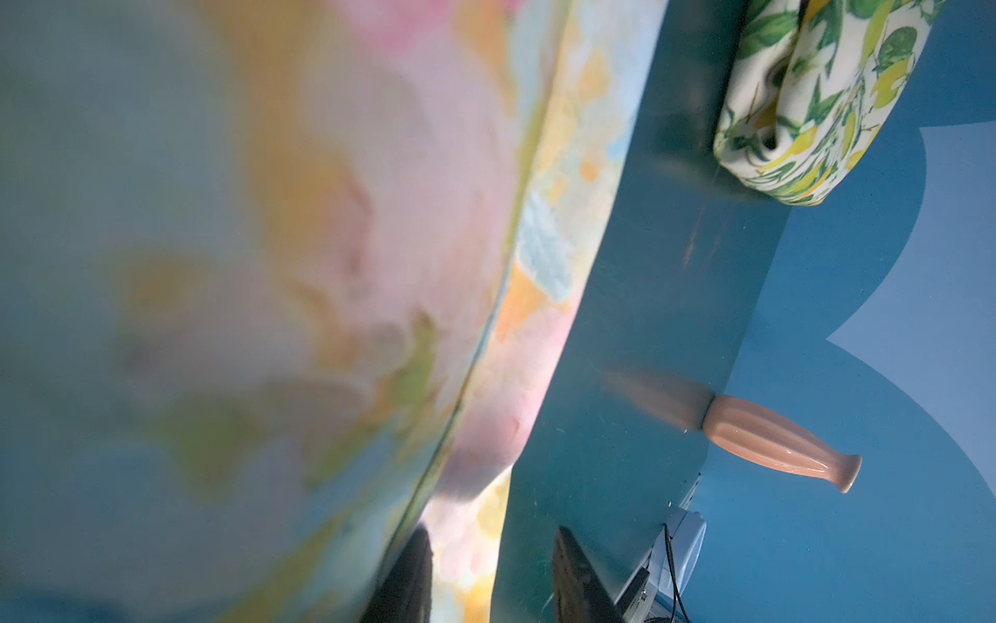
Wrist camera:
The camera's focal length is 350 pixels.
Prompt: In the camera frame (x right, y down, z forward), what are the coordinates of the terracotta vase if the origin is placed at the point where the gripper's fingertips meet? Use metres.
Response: [0.275, 0.040, 0.286]

